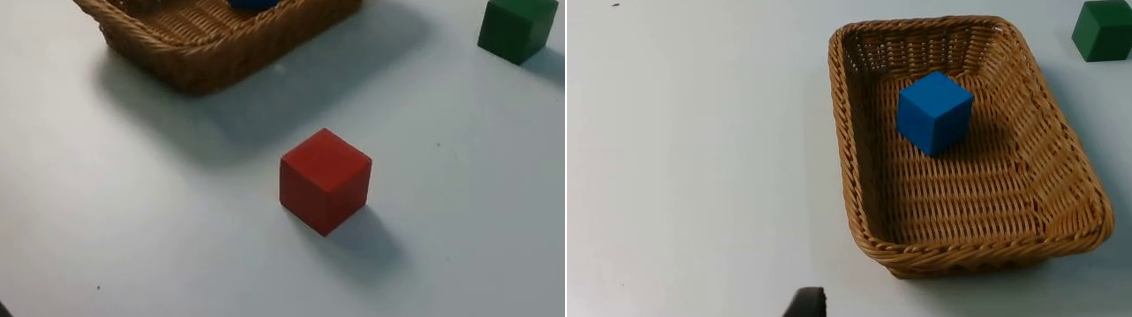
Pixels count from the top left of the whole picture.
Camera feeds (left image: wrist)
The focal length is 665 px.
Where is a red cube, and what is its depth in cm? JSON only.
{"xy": [324, 182], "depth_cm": 47.0}
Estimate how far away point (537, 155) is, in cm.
56.8
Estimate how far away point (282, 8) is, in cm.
58.7
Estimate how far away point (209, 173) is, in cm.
54.3
